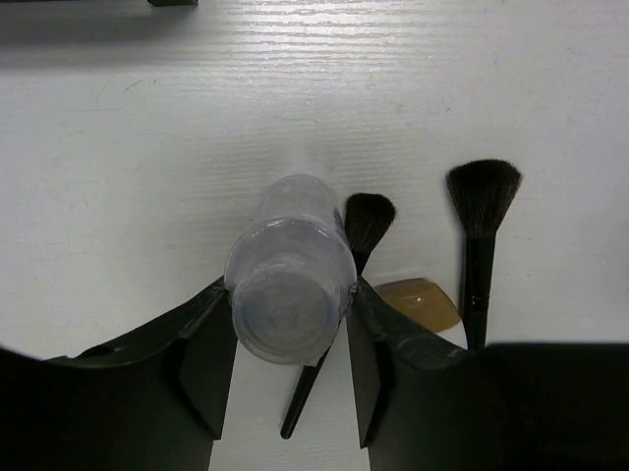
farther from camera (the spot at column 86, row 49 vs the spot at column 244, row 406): The spot at column 244, row 406.
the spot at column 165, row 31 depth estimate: 7 in.
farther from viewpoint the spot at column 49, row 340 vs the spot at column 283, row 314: The spot at column 49, row 340.
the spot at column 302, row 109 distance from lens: 7 in.
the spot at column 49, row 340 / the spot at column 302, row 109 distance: 8 in.
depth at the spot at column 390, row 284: 9 in.
